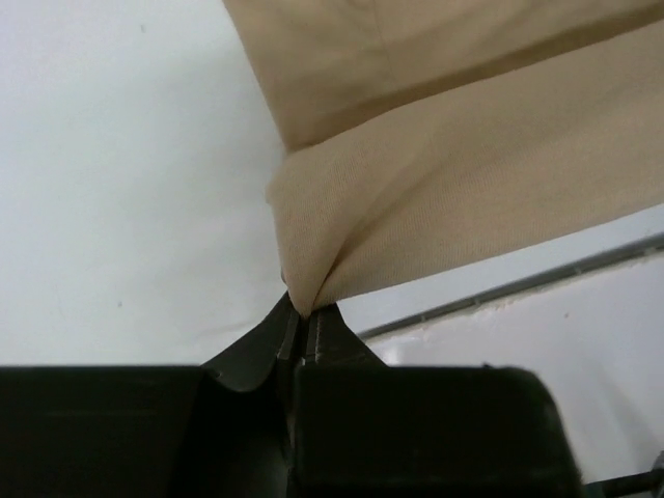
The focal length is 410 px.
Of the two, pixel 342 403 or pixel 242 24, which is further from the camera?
pixel 242 24

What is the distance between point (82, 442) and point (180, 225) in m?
0.28

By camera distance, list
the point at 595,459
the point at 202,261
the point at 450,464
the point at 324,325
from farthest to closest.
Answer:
the point at 595,459
the point at 202,261
the point at 324,325
the point at 450,464

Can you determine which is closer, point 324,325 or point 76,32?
point 324,325

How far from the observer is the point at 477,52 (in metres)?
0.22

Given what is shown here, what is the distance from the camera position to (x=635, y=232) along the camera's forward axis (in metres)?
0.34

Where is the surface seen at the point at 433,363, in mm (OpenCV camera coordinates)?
(114, 116, 426)

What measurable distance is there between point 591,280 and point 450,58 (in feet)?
0.85

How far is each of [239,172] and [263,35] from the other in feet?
0.28

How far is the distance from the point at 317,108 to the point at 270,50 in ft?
0.13

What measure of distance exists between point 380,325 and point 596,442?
0.47 metres

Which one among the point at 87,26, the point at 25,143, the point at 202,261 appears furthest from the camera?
the point at 202,261

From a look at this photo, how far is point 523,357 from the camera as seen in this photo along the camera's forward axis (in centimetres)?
43.3

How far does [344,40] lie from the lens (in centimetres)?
21.5

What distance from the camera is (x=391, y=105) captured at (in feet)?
0.77

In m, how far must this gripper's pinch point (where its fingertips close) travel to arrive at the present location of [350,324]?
0.24

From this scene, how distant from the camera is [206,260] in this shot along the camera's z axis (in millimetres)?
316

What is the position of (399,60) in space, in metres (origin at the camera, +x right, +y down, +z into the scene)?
(0.041, -0.105, 0.221)

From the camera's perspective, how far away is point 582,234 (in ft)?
1.09

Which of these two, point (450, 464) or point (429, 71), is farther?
point (429, 71)

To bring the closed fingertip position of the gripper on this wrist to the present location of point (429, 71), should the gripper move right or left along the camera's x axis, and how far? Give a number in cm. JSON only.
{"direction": "right", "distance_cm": 6.3}

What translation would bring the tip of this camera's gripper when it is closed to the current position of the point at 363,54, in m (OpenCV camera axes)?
(0.027, -0.124, 0.070)

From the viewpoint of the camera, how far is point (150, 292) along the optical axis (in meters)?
0.33

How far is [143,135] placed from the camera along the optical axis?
24.6cm

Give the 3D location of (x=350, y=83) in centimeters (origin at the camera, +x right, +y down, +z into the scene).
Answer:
(1.5, -9.5, 22.8)

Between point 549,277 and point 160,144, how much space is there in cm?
33.6

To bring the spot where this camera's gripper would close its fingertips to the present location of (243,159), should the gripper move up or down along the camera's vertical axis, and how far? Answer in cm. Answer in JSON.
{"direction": "up", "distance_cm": 7.7}
